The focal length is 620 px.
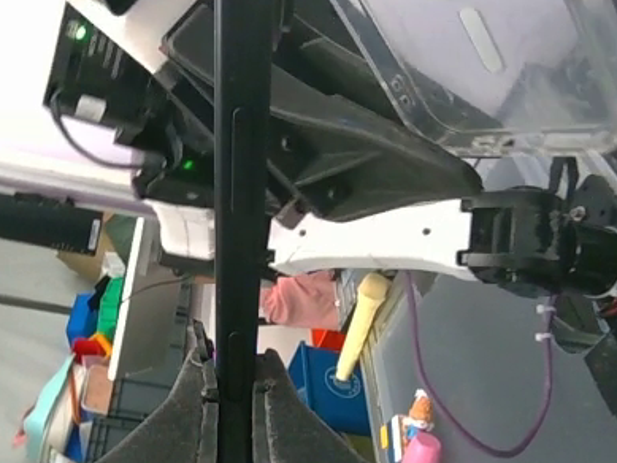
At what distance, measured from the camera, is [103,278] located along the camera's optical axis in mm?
3051

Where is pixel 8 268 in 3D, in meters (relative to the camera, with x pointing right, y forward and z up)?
(-1.612, 3.198, -0.197)

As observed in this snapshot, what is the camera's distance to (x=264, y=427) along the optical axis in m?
0.092

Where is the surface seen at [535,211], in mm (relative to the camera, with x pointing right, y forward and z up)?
(179, 516, 15)

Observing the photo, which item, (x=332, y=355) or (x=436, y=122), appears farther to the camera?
(x=332, y=355)

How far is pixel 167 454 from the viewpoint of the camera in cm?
8.0

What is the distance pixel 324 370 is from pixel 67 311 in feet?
4.791

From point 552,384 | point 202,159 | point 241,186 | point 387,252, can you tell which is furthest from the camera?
point 552,384

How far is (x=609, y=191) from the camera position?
612 millimetres

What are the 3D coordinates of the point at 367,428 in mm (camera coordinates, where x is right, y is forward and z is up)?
(225, 2385, -763)

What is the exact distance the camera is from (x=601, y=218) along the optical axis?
61.2 cm

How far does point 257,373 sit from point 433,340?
31.61 inches

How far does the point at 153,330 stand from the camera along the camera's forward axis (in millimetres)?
1077

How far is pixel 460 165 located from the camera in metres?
0.207

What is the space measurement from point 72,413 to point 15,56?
6.550ft

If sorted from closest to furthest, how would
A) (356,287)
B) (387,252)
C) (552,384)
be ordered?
(387,252), (552,384), (356,287)

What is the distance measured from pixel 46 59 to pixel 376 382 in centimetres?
70.9

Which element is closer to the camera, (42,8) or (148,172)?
(148,172)

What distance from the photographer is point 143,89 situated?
1.014 ft

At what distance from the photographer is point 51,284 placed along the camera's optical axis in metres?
3.207

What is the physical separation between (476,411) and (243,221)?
71.2 centimetres

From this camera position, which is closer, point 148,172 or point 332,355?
point 148,172

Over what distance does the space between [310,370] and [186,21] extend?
93.47 inches
